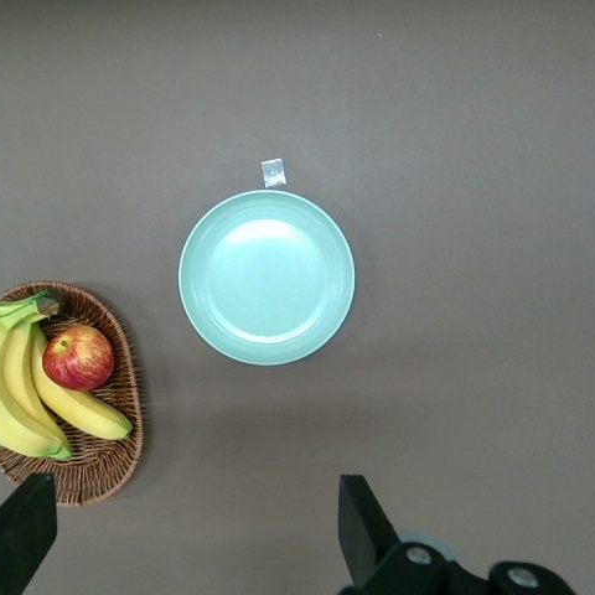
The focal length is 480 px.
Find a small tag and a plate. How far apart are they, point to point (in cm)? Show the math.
Small tag: at (273, 172), depth ≈ 54.8 cm
Plate: at (265, 267), depth ≈ 55.6 cm
Offset in the image plane ≈ 10.7 cm
Depth offset = 55.6 − 54.8 = 0.8 cm
Distance = √(offset in the image plane² + depth offset²) = √(10.7² + 0.8²) = 10.7 cm
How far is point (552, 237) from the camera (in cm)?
52.2
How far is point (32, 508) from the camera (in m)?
0.132
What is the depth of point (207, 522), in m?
0.603
